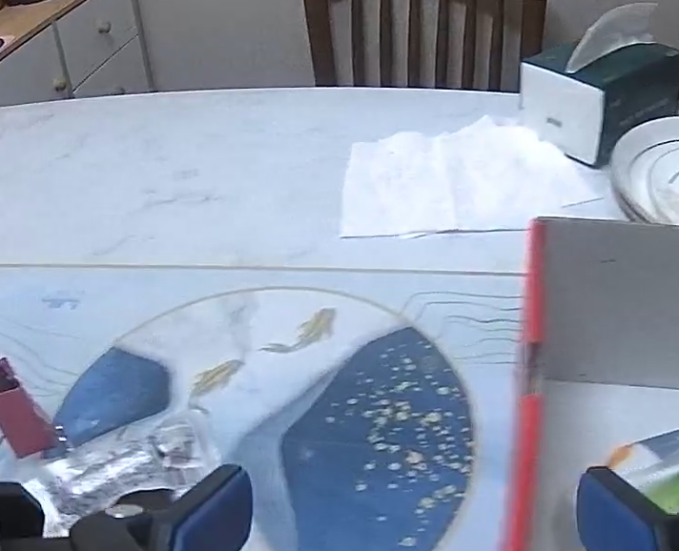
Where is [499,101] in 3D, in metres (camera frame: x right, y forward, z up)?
(0.153, 0.668, 0.171)

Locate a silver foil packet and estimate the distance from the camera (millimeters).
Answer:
(109, 472), 338 millimeters

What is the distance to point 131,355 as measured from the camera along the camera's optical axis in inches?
17.13

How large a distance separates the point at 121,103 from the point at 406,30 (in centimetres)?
69.6

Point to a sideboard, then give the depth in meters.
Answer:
[51,33], 1.056 meters

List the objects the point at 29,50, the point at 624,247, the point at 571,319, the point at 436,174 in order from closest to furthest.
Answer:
the point at 624,247
the point at 571,319
the point at 436,174
the point at 29,50

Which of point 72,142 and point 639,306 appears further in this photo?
point 72,142

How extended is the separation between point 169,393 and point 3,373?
9.9 cm

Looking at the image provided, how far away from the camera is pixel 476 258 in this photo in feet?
1.570

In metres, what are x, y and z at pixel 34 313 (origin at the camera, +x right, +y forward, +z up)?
(-0.220, 0.480, -0.025)

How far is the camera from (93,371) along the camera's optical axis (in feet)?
1.400

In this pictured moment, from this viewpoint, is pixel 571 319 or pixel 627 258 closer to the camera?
pixel 627 258

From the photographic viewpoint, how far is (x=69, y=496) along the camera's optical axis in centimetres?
34.1

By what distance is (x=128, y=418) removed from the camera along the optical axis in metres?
0.392

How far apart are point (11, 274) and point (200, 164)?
7.60 inches

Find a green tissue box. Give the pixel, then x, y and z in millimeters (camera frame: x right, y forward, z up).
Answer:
(600, 91), at (200, 516, 146)

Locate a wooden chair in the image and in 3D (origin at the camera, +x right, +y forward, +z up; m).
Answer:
(423, 10), at (0.148, 1.254, 0.495)

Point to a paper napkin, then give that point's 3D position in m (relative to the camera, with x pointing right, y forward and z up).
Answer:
(452, 181), at (0.087, 0.549, 0.074)

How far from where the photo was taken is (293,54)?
4.474 feet

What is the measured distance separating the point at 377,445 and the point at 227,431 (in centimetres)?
8.3

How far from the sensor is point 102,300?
0.482 m

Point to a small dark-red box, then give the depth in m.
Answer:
(18, 405), 0.354 m

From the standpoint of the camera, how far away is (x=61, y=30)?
1.081m
